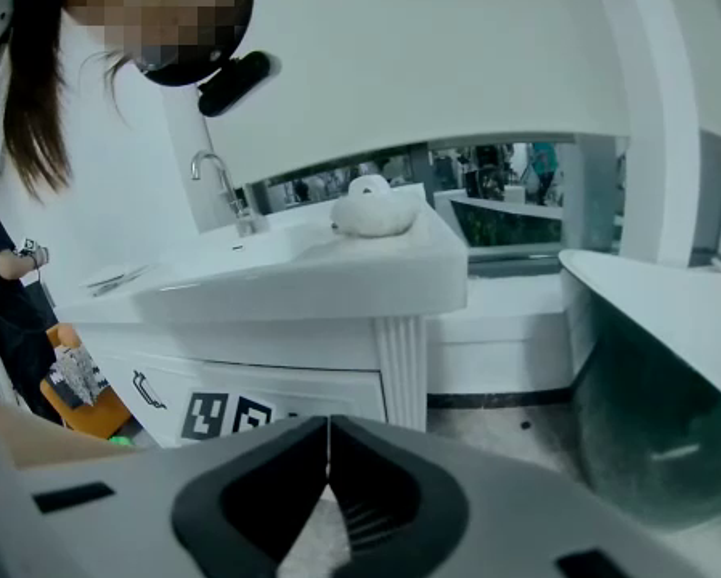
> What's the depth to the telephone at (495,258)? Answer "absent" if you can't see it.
absent
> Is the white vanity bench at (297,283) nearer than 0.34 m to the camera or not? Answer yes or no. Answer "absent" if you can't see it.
yes
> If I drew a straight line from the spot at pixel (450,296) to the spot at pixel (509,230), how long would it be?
1.104 m
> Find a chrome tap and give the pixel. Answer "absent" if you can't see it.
(243,219)
